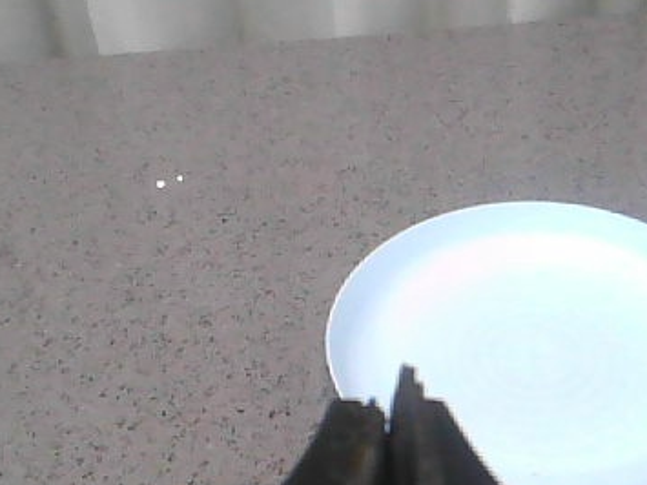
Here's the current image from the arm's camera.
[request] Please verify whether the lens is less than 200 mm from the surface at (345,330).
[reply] no
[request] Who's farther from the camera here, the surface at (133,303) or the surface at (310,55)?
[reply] Probably the surface at (310,55).
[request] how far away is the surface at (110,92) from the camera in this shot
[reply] Close to 655 mm.
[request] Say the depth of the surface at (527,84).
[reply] Depth: 595 mm.
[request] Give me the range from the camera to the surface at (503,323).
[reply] Around 418 mm.
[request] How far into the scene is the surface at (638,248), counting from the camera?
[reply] The surface at (638,248) sits about 430 mm away.
